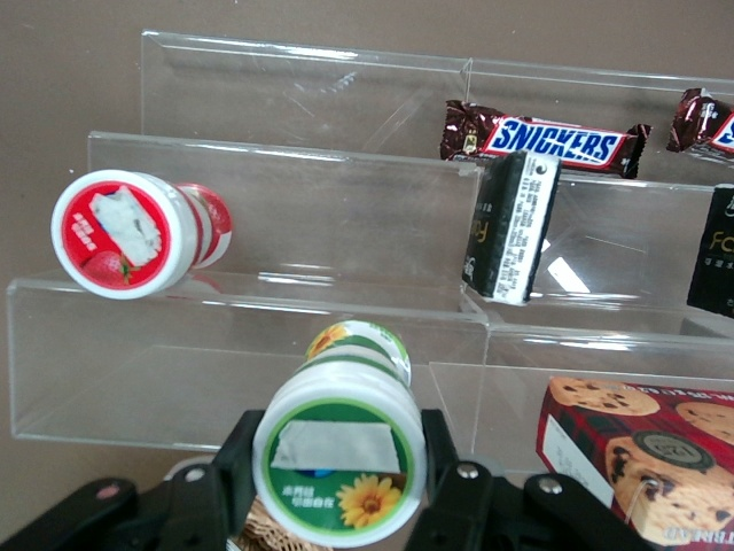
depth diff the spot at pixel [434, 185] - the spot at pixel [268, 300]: 53 mm
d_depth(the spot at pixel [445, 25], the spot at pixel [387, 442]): 204 mm
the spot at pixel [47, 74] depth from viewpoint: 333 mm
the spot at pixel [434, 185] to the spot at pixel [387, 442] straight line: 177 mm
